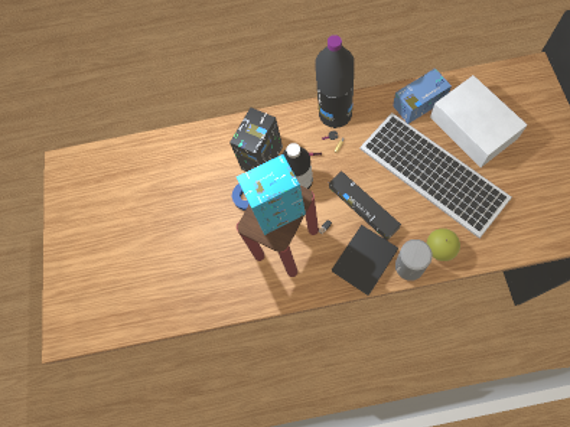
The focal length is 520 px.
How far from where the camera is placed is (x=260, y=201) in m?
0.874

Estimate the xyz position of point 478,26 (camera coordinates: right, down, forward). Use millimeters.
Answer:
(933, -899, 2428)

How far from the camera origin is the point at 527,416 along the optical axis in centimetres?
190.9

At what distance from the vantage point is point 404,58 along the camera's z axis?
2411 mm

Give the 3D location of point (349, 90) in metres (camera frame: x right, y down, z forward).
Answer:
(0.152, -0.288, 1.197)

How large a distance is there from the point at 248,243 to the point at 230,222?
8.04 inches

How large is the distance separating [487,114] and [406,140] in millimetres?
201

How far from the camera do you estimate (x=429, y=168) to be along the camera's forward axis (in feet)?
4.164

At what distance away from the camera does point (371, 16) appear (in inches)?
98.56

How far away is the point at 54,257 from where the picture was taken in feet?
4.297

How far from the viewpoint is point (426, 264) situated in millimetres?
1094

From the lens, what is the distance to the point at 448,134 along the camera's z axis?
1.306 m

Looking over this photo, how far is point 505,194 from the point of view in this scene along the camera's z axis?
1234mm

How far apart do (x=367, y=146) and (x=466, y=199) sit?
27.1 centimetres

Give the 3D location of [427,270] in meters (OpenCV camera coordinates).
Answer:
(0.329, 0.129, 1.211)
